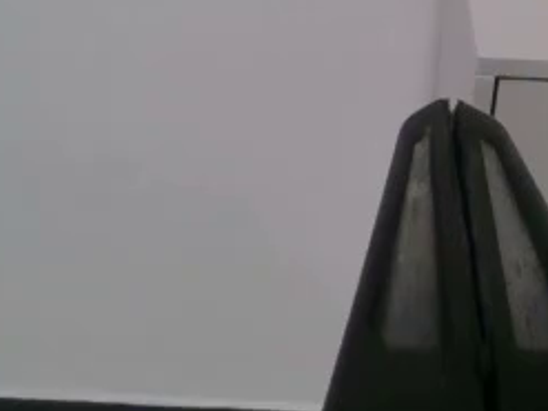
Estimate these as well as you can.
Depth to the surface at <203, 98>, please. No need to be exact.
~62 cm
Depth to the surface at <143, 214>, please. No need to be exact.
~70 cm
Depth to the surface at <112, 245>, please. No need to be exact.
~73 cm
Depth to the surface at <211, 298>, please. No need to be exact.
~77 cm
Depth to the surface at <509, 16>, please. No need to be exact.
~31 cm
